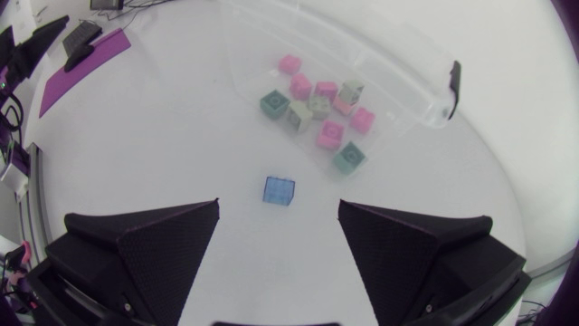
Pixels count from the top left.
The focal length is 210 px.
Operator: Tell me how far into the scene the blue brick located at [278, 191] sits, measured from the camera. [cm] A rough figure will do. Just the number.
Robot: 22
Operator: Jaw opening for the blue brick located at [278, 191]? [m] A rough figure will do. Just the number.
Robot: 0.03
